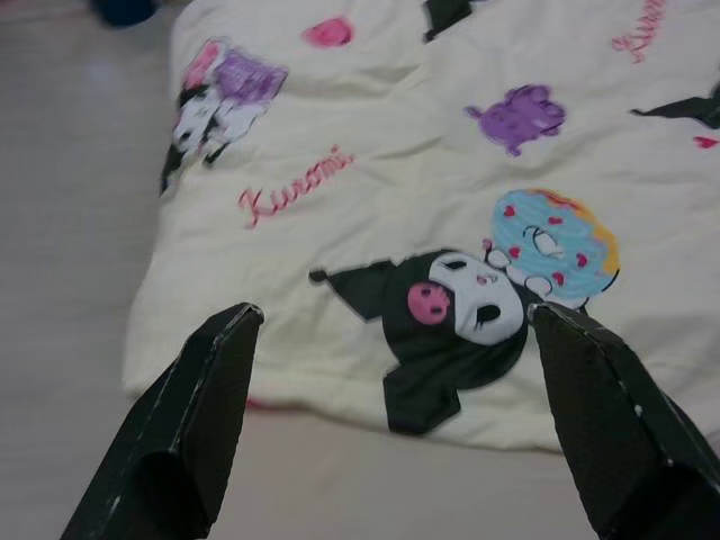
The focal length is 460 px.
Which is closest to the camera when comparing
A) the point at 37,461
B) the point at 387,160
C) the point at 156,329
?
the point at 156,329

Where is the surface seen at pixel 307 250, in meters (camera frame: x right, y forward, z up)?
(-0.055, 0.460, 0.023)

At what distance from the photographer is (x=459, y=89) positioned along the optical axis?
565 millimetres

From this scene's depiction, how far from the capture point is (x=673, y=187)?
475mm

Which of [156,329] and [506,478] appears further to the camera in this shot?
[156,329]

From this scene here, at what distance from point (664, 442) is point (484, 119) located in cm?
52.5

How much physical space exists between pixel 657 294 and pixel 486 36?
39.9 centimetres

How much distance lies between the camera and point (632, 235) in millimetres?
445

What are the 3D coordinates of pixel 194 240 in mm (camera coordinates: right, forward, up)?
(-178, 485, 35)

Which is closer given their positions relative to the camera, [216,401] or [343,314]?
[216,401]

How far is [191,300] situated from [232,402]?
0.38 m

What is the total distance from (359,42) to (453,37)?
0.410 feet

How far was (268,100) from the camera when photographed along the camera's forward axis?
56.7cm

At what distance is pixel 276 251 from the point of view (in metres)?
0.46

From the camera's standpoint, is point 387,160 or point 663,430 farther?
point 387,160

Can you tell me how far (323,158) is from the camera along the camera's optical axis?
517 mm

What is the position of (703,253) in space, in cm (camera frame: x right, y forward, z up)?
(31.2, 42.4, 1.8)

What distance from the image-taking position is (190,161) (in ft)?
1.80

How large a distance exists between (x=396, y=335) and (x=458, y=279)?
3.08 inches

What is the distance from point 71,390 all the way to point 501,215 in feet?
2.71

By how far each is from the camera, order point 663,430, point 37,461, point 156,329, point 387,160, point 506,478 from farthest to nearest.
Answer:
point 37,461 > point 387,160 > point 156,329 > point 506,478 > point 663,430

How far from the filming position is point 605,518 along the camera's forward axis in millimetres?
78

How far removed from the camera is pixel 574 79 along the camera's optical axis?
0.57 meters
